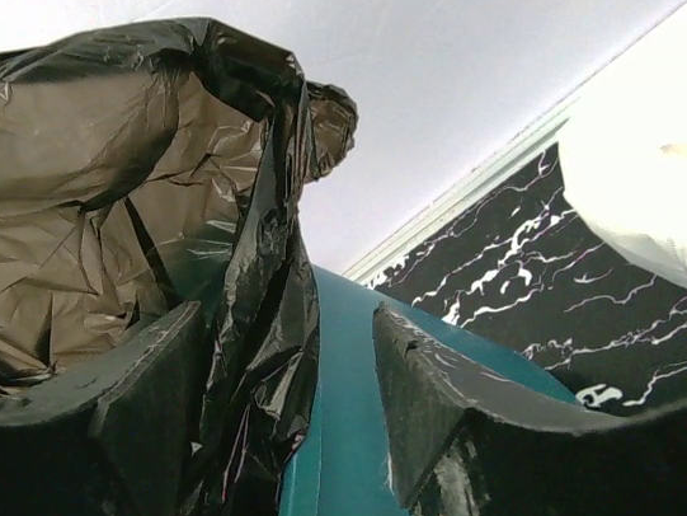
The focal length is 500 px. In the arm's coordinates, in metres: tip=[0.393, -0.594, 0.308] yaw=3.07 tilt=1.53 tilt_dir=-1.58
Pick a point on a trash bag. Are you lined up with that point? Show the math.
Trash bag: pixel (32, 182)
Going straight down, the gripper lands at: (286, 318)
Error right in the picture: about -0.001 m
Error up in the picture: about 0.015 m
Picture right, in the arm's axes = (cos(yaw), sin(yaw)) = (cos(3.07), sin(3.07)) = (-0.997, 0.072)
Picture up, in the arm's axes = (-sin(yaw), cos(yaw)) = (-0.072, -0.997)
Move = error right * picture right + error up * picture up = -0.001 * (-0.997, 0.072) + 0.015 * (-0.072, -0.997) = (0.000, -0.015) m
New position = tip + move = (0.393, -0.594) + (0.000, -0.015) = (0.393, -0.609) m
Length of the move = sqrt(0.000^2 + (-0.015)^2) = 0.015 m
Lined up (within 0.02 m)? 0.015 < 0.02, so yes
